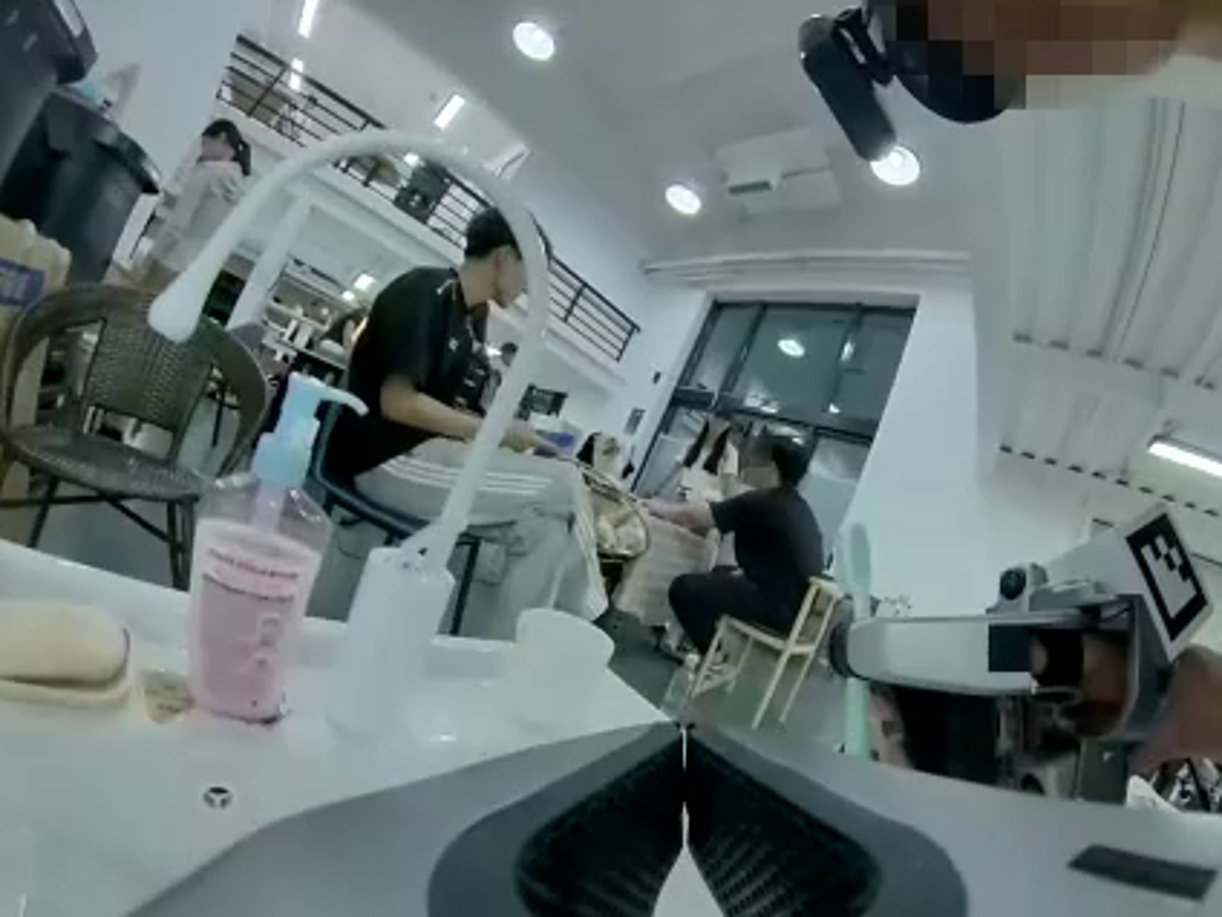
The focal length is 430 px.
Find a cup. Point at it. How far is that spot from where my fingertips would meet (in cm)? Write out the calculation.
Where the fingertips would meet: at (705, 704), depth ~ 11.0 cm
Cup: at (560, 653), depth ~ 31.6 cm
Ahead = object depth - fingertip depth = 31.6 - 11.0 = 20.6 cm
Right of the fingertips ~ -9.5 cm
Down from the fingertips ~ 6.0 cm
Distance = sqrt(ahead**2 + right**2 + down**2) = sqrt(20.6**2 + (-9.5)**2 + 6.0**2) = 23.5 cm
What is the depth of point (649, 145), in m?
4.618
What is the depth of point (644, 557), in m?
1.819
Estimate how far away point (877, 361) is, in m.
4.924
